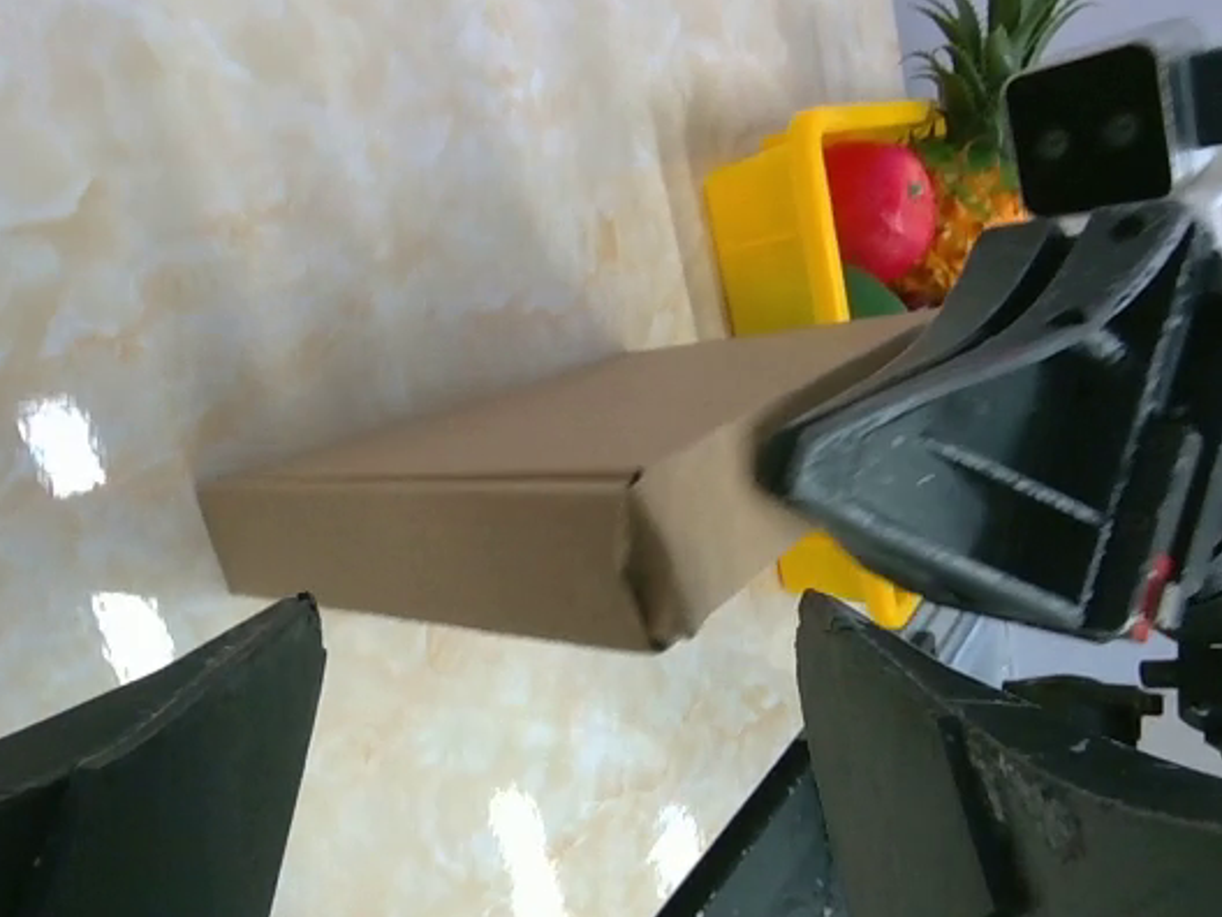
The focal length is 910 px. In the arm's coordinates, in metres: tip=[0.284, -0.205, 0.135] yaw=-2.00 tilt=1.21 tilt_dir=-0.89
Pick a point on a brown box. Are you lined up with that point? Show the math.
Brown box: at (579, 505)
Going straight down, the gripper lands at: (189, 615)
Offset right in the picture ~ 0.005 m
Offset up in the picture ~ 0.019 m
Picture right, in the arm's axes = (cos(yaw), sin(yaw)) = (cos(-2.00), sin(-2.00)) = (-0.416, -0.909)
Picture up, in the arm's axes = (-sin(yaw), cos(yaw)) = (0.909, -0.416)
Move = offset right * picture right + offset up * picture up = 0.005 * (-0.416, -0.909) + 0.019 * (0.909, -0.416) = (0.015, -0.012) m
Target = tip + move = (0.284, -0.205) + (0.015, -0.012) = (0.299, -0.217) m
Length of the move = sqrt(0.015**2 + (-0.012)**2) = 0.019 m
Lined up (within 0.02 m)? 0.019 < 0.02, so yes
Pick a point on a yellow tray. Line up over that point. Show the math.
Yellow tray: at (771, 216)
Going straight down, the gripper lands at: (189, 615)
Offset right in the picture ~ 0.244 m
Offset up in the picture ~ 0.178 m
Picture right, in the arm's axes = (cos(yaw), sin(yaw)) = (cos(-2.00), sin(-2.00)) = (-0.416, -0.909)
Picture up, in the arm's axes = (-sin(yaw), cos(yaw)) = (0.909, -0.416)
Move = offset right * picture right + offset up * picture up = 0.244 * (-0.416, -0.909) + 0.178 * (0.909, -0.416) = (0.060, -0.296) m
Target = tip + move = (0.284, -0.205) + (0.060, -0.296) = (0.344, -0.501) m
Length of the move = sqrt(0.060**2 + (-0.296)**2) = 0.302 m
Already lined up (within 0.02 m)? 0.302 >= 0.02, so no
